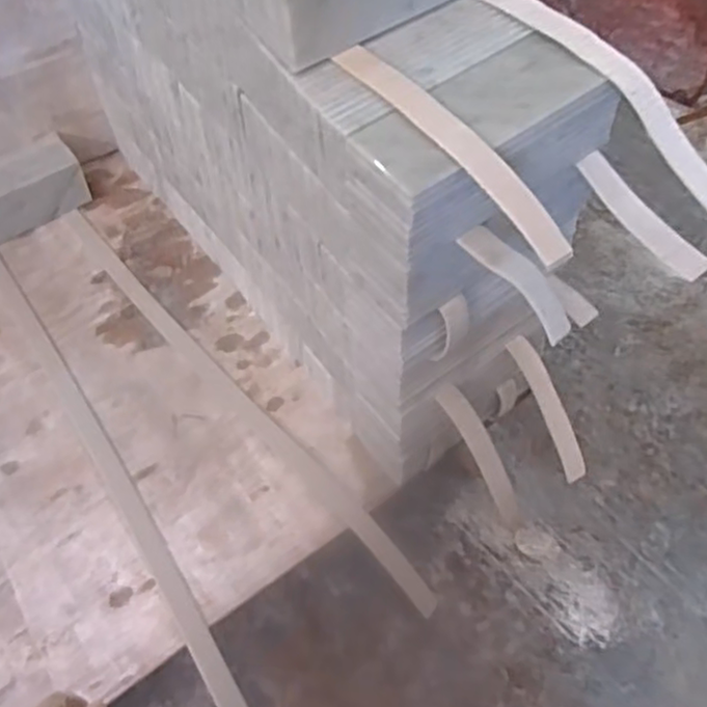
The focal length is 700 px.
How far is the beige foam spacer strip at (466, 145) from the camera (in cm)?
70.7
